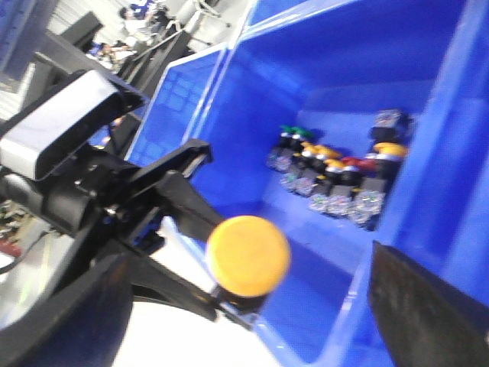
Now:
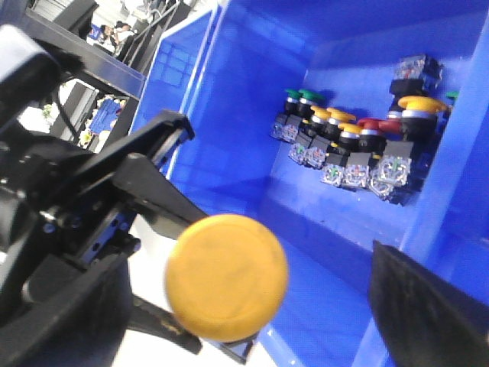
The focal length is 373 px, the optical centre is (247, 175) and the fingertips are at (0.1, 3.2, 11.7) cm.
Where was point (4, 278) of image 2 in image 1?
[74, 255]
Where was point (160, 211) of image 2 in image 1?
[190, 214]
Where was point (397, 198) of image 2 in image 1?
[371, 226]
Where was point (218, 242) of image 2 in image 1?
[244, 232]
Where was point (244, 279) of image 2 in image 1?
[261, 258]
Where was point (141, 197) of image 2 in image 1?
[177, 203]
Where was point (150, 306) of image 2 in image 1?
[184, 281]
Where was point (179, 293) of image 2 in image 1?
[219, 262]
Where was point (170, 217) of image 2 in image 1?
[196, 220]
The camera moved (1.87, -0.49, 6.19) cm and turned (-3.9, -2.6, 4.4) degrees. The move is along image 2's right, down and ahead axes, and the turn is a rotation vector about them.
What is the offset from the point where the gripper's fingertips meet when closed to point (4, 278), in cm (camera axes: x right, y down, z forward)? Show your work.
Same point in image 1: (74, 255)
Lens distortion: small
With the camera's turn undone = (74, 255) rotated by (3.9, 2.6, -4.4) degrees = (102, 239)
Disparity in x = 102 - 4 = 98 px
Pixels from centre = 102 - 247 = -145 px
Depth = (focal length * move right - pixels from centre * move ahead) / disparity = (373 * 1.87 - (-145) * 6.19) / 98 = (697.51 - (-897.55)) / 98 = 1595.06 / 98 = 16.3 cm
Right of the camera ≈ -10.5 cm
Down from the camera ≈ 4.4 cm
From the fingertips = (right, down, depth) - fingertips = (-10.5, 4.4, 16.3) - (0.1, 3.2, 11.7) = (-10.6, 1.2, 4.6) cm
Would the fingertips close on that exact spot? no
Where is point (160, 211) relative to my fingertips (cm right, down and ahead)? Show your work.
Same point in image 1: (190, 214)
Lens distortion: small
With the camera's turn undone = (190, 214) rotated by (3.9, 2.6, -4.4) degrees = (210, 192)
Disparity in x = 210 - 160 = 50 px
Pixels from centre = 210 - 247 = -37 px
Depth = (focal length * move right - pixels from centre * move ahead) / disparity = (373 * 1.87 - (-37) * 6.19) / 50 = (697.51 - (-229.03)) / 50 = 926.54 / 50 = 18.5 cm
Right of the camera = (x - centre x) * depth / focal length = (160 - 247) * 18.5 / 373 = -4.3 cm
Down from the camera = (y - centre y) * depth / focal length = (211 - 175) * 18.5 / 373 = 1.8 cm
From the fingertips = (right, down, depth) - fingertips = (-4.3, 1.8, 18.5) - (0.1, 3.2, 11.7) = (-4.4, -1.4, 6.8) cm
Would the fingertips close on that exact spot? no
